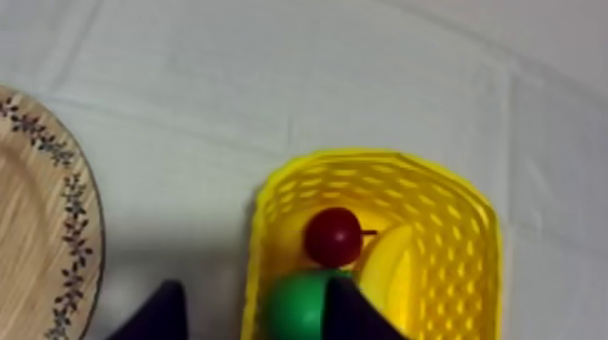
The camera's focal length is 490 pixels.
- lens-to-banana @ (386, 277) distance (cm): 39.2
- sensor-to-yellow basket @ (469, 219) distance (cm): 34.8
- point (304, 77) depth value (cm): 44.3
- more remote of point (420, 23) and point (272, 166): point (420, 23)
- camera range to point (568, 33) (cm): 46.2
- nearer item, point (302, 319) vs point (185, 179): point (302, 319)
